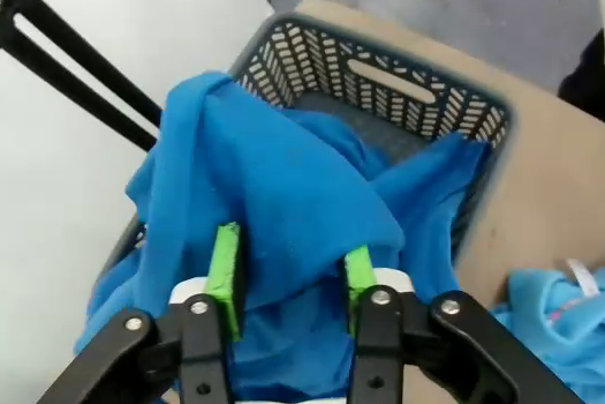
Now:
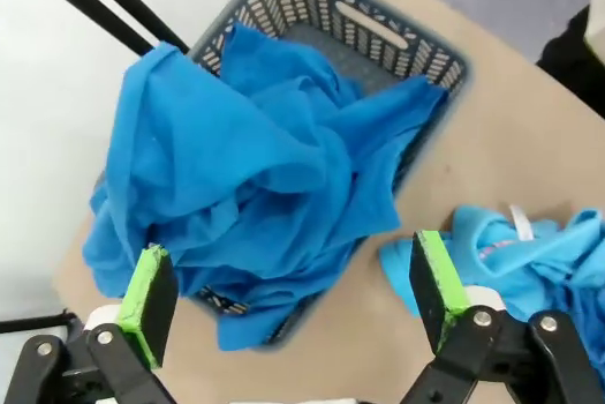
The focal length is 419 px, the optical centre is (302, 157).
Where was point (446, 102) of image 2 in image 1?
[492, 155]
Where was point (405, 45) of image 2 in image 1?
[432, 99]
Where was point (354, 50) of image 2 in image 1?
[372, 114]
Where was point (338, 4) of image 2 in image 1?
[350, 62]
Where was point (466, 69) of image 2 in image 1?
[508, 114]
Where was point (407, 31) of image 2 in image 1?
[434, 81]
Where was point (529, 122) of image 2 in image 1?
[572, 165]
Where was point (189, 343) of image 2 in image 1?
out of view
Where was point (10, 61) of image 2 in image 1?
[1, 156]
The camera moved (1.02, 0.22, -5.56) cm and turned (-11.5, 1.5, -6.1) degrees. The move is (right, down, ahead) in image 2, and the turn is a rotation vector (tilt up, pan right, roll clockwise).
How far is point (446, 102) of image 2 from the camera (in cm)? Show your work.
Same point in image 1: (492, 155)
Lens distortion: too large to triangulate
Depth ≈ 34.2 cm
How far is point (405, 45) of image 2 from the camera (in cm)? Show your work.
Same point in image 1: (432, 99)
Lens distortion: small
Corrected for the turn = (432, 99) rotated by (11.5, -1.5, 6.1) degrees = (436, 25)
Parallax in x = 436 - 405 = 31 px
Pixels from centre = 436 - 302 = 134 px
Depth = (focal length * move right - pixels from centre * move ahead) / parallax = (419 * 1.02 - 134 * (-5.56)) / 31 = (427.38 - (-745.04)) / 31 = 1172.42 / 31 = 37.8 cm
